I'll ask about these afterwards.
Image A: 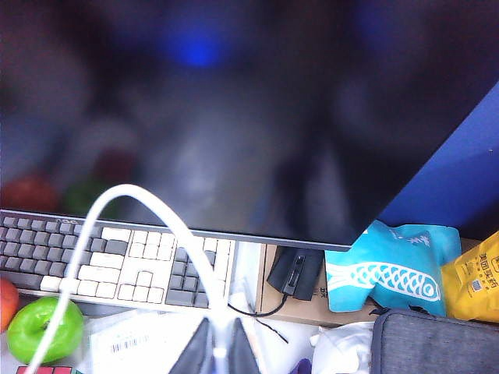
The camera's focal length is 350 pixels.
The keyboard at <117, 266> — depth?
0.488 m
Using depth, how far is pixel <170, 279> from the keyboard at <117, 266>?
0.075 m
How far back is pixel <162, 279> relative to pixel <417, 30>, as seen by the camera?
0.310 m
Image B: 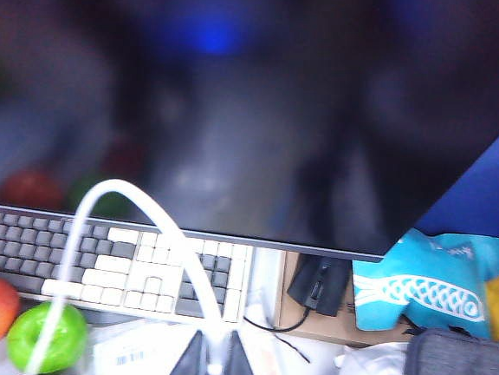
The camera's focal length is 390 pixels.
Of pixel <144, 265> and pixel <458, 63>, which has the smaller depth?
pixel <458, 63>
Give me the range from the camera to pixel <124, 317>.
0.500 m
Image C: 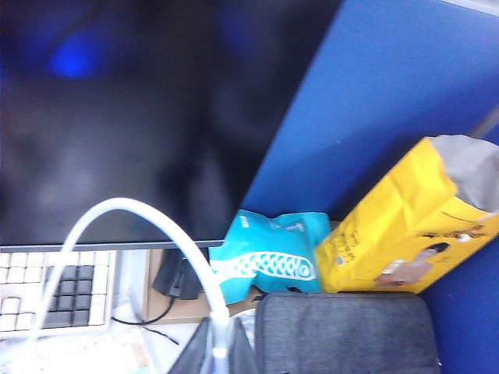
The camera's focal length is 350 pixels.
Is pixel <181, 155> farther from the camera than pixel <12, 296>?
no
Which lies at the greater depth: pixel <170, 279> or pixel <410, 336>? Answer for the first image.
pixel <170, 279>
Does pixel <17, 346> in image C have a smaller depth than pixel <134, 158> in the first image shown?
no
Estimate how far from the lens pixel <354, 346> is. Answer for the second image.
0.506 m
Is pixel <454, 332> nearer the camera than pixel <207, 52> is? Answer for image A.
no
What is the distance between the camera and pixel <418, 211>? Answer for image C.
0.411 m
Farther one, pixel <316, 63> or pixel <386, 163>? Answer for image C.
pixel <386, 163>
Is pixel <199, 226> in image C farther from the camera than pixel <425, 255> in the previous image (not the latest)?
no
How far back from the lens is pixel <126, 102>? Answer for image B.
0.241 m
